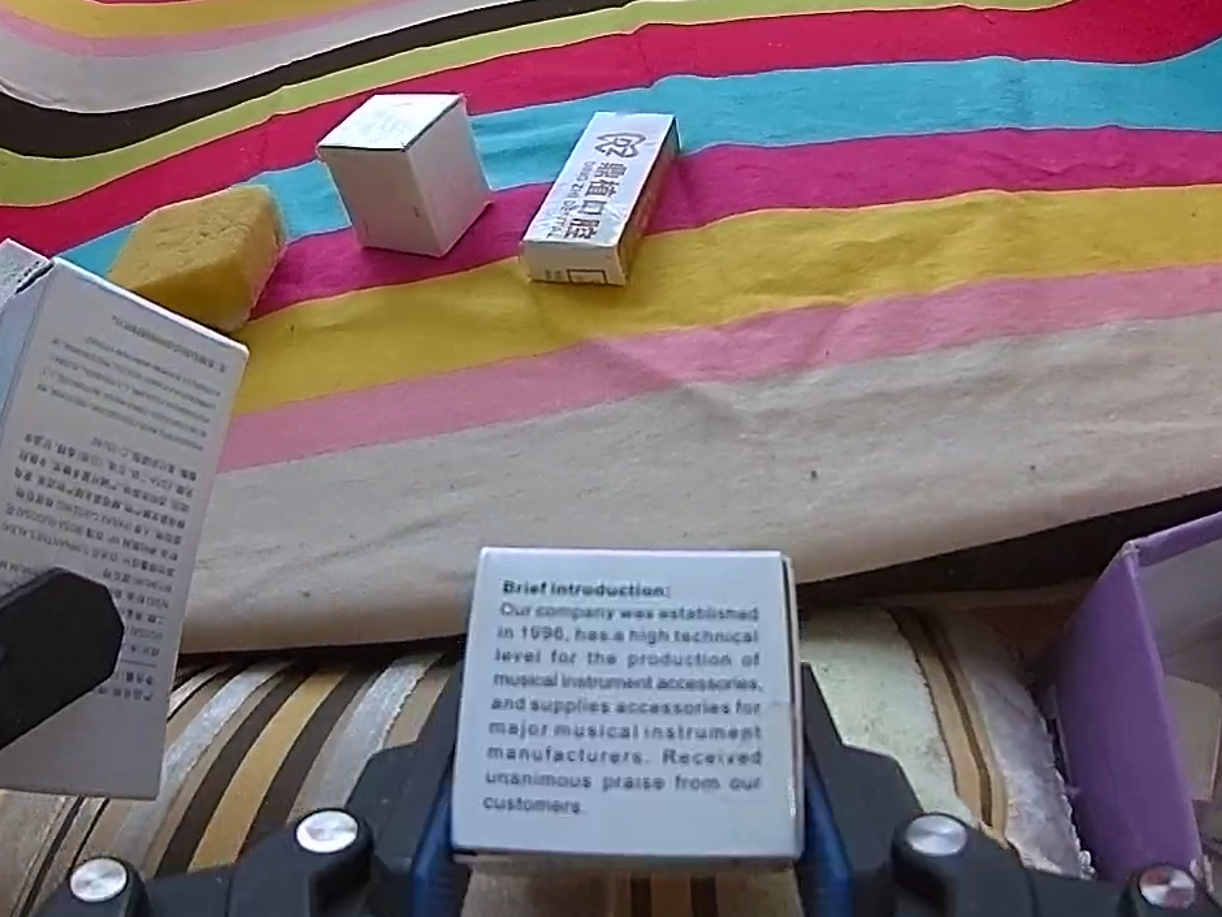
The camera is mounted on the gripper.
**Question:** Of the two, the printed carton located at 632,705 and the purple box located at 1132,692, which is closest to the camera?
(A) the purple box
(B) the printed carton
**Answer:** (B)

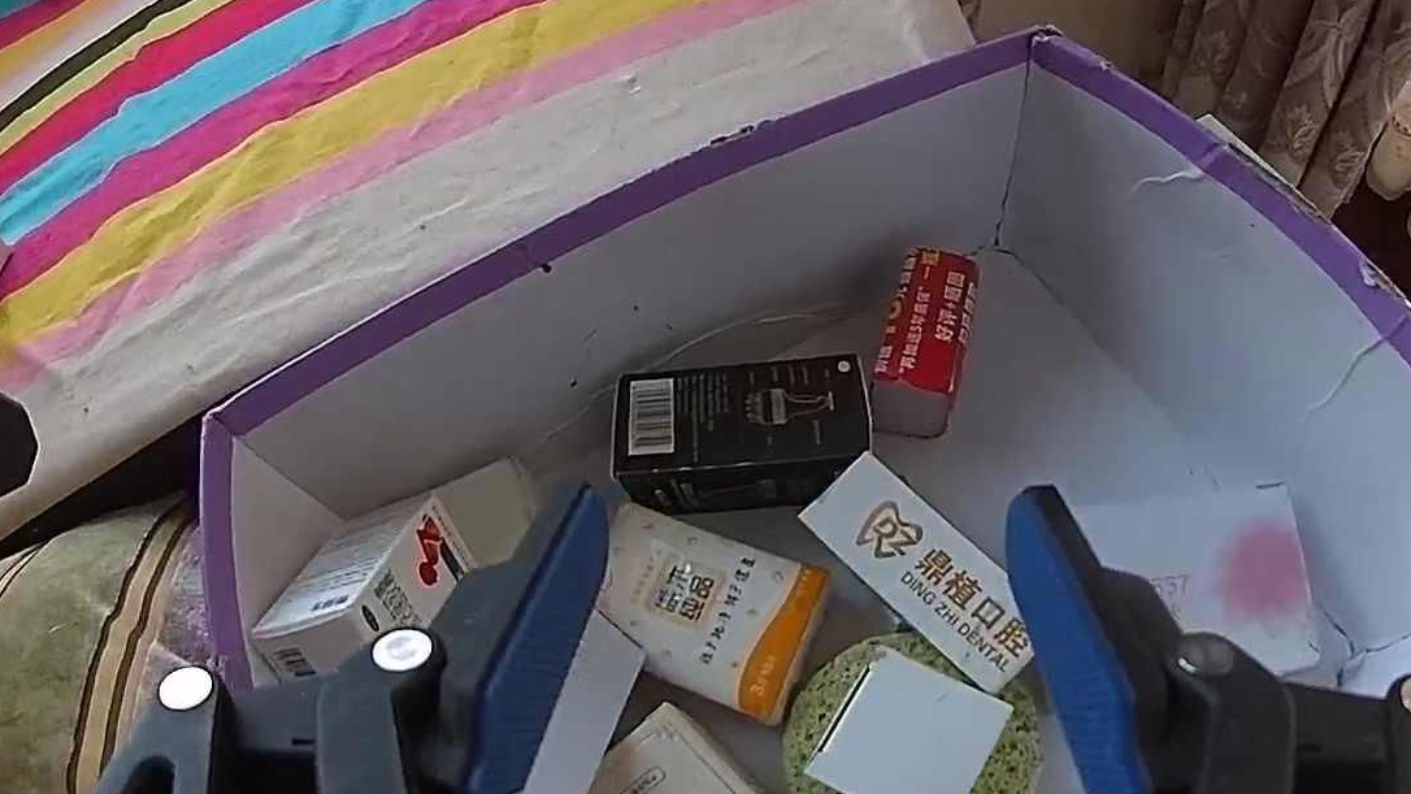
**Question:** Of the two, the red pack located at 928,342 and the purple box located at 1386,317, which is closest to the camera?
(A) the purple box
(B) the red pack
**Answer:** (A)

